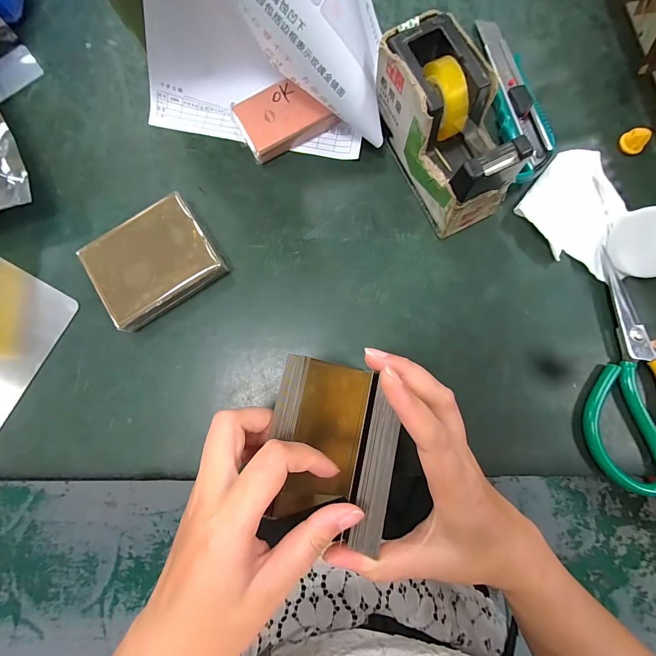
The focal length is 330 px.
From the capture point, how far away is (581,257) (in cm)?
28.0

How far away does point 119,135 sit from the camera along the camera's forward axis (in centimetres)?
32.0

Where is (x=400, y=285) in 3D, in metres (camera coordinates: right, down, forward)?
(0.064, -0.037, 0.285)

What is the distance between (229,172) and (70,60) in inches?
8.48

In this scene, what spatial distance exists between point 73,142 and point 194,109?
0.124 meters

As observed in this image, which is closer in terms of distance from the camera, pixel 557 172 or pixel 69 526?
pixel 557 172

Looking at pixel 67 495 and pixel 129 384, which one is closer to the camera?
pixel 129 384

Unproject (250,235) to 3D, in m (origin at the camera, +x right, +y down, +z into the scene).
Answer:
(-0.071, -0.084, 0.297)

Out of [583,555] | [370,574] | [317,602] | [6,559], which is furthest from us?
[6,559]

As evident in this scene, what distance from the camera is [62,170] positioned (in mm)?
315

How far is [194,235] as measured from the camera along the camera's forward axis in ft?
0.909

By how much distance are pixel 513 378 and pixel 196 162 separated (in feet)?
1.136

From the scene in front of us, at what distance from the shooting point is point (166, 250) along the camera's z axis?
273mm

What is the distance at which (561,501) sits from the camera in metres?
0.924

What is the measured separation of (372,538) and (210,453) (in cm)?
10.2

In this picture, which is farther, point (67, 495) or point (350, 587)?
point (67, 495)

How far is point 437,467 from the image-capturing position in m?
0.172

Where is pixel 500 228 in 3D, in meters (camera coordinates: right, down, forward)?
(0.152, -0.088, 0.288)

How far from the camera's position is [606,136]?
29.4 cm

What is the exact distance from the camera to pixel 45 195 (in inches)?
12.22

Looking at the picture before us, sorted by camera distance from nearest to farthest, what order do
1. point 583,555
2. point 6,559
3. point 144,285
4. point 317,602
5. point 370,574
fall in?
point 370,574 < point 144,285 < point 317,602 < point 583,555 < point 6,559

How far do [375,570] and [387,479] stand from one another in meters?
0.049

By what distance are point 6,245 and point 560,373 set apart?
1.681 ft
